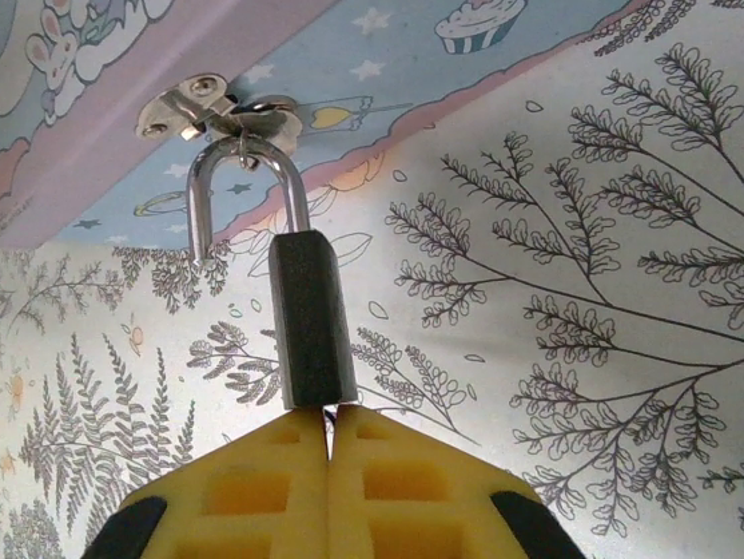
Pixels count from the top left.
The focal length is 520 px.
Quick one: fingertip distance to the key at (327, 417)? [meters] 0.008 m
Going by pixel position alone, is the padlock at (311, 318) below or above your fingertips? Above
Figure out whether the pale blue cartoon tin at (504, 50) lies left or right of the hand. Right
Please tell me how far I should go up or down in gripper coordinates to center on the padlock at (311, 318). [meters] 0.021 m up
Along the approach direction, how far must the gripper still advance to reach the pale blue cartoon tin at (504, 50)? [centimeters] 4.8 cm
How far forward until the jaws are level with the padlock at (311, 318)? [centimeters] 0.7 cm
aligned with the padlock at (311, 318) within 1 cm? No
